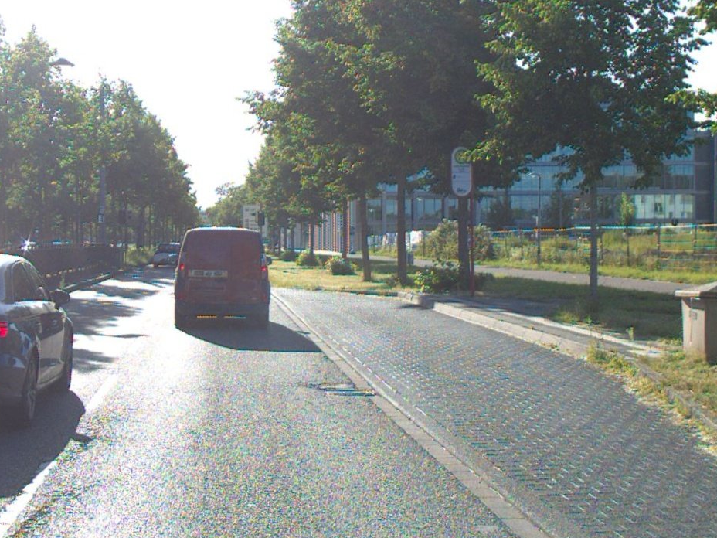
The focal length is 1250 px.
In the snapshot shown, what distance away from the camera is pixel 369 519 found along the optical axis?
23.6 ft

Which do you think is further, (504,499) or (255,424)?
(255,424)

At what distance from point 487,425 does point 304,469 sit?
2580mm

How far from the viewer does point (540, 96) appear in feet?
75.7

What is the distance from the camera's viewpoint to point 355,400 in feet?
42.1

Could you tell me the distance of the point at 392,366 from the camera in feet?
51.9

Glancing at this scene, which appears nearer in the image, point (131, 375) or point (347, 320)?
point (131, 375)

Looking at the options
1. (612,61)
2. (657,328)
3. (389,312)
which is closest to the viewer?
(657,328)

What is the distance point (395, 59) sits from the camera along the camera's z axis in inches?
1195

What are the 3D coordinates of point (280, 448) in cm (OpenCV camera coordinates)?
(-60, 131, 957)

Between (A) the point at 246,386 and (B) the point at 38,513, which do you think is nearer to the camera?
(B) the point at 38,513

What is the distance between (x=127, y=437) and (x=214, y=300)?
39.4ft

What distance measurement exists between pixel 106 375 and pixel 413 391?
12.4 ft

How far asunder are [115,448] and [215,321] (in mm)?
14709

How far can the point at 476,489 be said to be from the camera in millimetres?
8075

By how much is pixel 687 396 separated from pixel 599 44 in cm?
1036

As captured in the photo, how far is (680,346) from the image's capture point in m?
16.2

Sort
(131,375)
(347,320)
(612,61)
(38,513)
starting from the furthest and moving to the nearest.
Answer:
(347,320) > (612,61) > (131,375) > (38,513)

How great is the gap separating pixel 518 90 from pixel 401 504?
15.0 metres

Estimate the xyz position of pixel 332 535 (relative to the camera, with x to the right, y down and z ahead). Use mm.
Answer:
(-142, 1353, 6703)

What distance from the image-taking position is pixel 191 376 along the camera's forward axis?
14684 millimetres

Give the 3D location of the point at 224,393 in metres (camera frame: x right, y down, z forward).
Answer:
(-1.40, 1.23, 12.97)

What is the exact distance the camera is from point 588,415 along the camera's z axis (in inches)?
436
